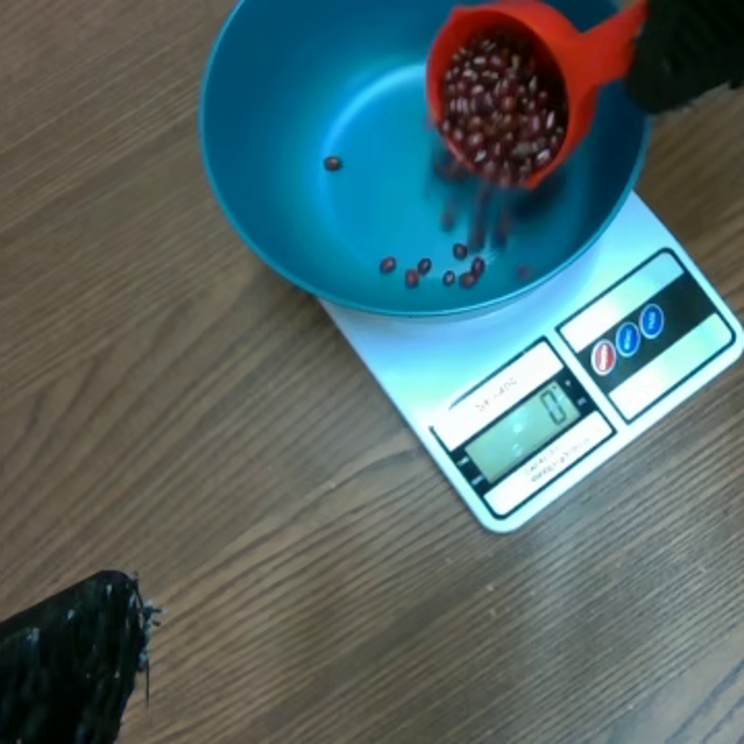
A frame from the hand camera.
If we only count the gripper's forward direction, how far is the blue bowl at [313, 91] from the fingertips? ~25.5cm.
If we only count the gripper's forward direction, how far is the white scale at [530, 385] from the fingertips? ~20.3cm.
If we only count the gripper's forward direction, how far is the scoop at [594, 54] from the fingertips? ~16.6cm.
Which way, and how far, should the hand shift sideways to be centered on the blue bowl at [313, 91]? 7.0cm left.
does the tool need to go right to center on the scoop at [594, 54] Yes.
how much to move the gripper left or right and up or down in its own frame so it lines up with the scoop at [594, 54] 4.0cm right; 7.0cm up.
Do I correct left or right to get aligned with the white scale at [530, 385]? Right.
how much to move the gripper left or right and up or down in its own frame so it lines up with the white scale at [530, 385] 2.8cm right; 6.8cm down.
